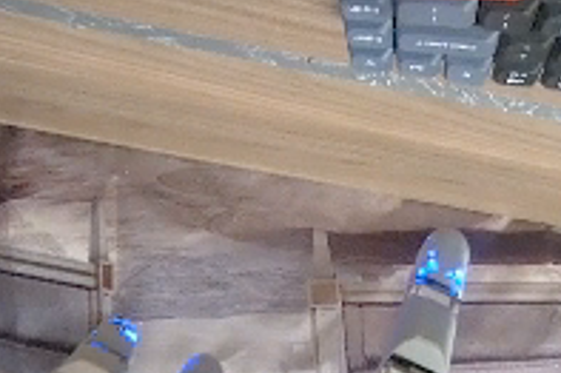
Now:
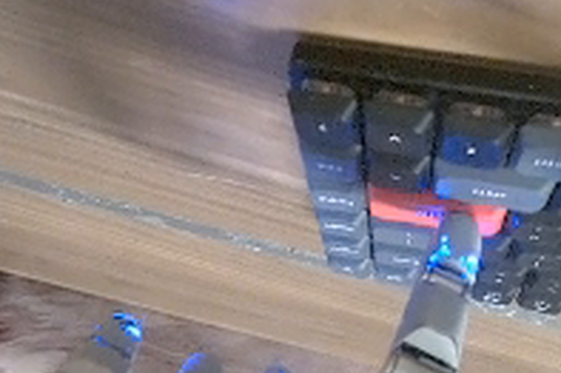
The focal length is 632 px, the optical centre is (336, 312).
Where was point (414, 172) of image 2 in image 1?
out of view
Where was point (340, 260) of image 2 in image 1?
[362, 52]
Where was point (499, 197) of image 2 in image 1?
out of view
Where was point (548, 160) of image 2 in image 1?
out of view
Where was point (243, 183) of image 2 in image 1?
out of view
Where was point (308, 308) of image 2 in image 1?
[325, 131]
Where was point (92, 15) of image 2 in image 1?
out of view
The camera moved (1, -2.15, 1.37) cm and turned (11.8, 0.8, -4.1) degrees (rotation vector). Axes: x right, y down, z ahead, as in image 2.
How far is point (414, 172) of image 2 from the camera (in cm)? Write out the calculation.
Match in image 1: out of view, so can't triangulate
Depth by eye ≈ 16.7 cm
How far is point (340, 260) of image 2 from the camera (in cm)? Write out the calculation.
Match in image 1: (362, 52)
Lens distortion: small, but non-square pixels can throw off triangulation
Depth by eye ≈ 24.2 cm
